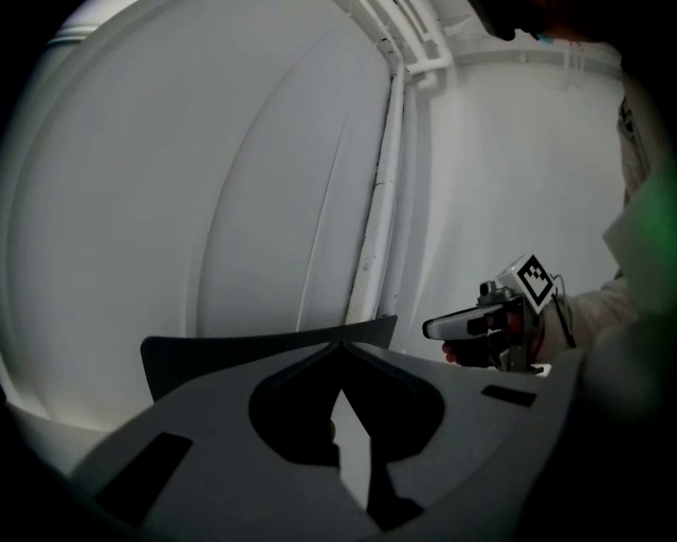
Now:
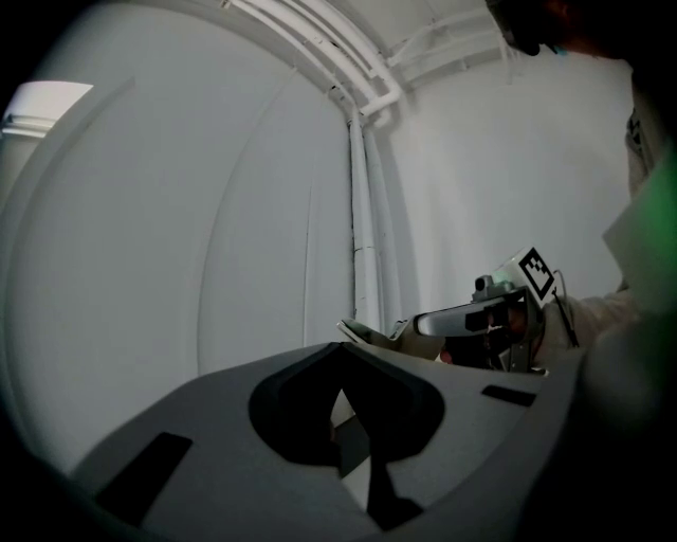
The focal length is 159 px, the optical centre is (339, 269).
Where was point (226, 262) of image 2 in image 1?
[263, 145]
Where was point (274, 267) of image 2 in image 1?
[303, 166]
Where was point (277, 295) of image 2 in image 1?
[300, 191]
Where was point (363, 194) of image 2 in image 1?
[394, 138]
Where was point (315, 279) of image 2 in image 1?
[336, 193]
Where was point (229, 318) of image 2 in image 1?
[253, 193]
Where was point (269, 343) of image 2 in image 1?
[283, 230]
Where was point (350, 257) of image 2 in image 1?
[370, 190]
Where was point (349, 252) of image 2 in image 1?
[370, 185]
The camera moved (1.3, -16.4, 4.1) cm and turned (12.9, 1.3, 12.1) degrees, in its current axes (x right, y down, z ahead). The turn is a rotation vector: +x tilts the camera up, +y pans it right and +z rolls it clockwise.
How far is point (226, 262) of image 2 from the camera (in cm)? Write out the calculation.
Same point in image 1: (263, 145)
Lens distortion: too large to triangulate
Depth by eye ~ 32.0 cm
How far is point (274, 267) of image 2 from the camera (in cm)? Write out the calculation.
Same point in image 1: (303, 166)
Lens distortion: too large to triangulate
Depth by eye ~ 41.3 cm
